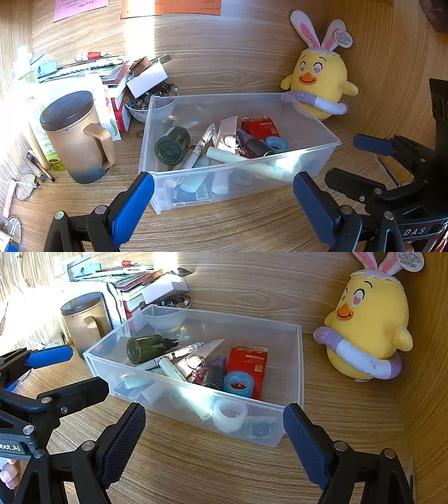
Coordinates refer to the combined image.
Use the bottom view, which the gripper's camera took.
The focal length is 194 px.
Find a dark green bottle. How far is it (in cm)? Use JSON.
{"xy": [146, 347], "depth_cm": 27.3}
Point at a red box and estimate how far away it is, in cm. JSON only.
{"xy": [247, 362], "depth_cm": 27.0}
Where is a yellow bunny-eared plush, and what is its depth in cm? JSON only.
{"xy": [368, 332], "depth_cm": 19.4}
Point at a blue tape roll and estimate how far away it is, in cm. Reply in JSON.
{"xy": [237, 384], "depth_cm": 24.4}
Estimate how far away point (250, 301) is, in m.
0.387
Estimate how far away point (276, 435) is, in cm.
17.2
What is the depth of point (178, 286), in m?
0.363
